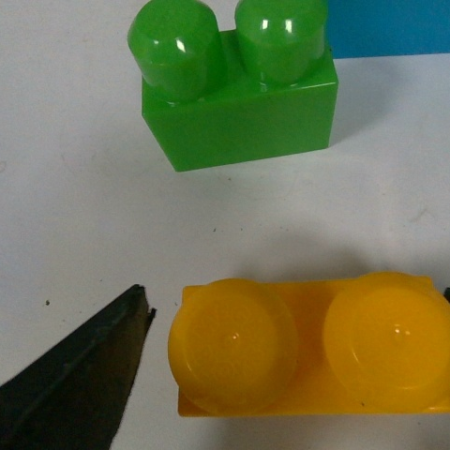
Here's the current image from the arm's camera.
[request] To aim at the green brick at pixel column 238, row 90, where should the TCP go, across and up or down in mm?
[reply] 15 millimeters left, 47 millimeters up
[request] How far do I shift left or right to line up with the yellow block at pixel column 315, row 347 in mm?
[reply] 3 millimeters right
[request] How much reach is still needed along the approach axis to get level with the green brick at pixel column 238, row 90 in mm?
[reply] ~41 millimeters
